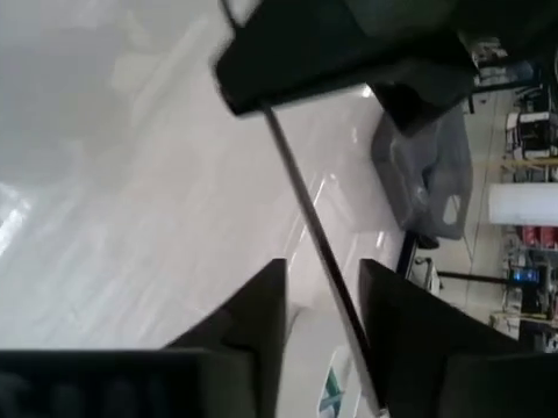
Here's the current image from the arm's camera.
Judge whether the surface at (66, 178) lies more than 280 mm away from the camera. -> no
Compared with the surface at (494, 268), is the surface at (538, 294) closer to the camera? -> yes
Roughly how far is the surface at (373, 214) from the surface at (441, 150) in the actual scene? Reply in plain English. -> About 168 mm, straight-line.
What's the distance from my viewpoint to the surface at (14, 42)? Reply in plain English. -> That's 165 mm.
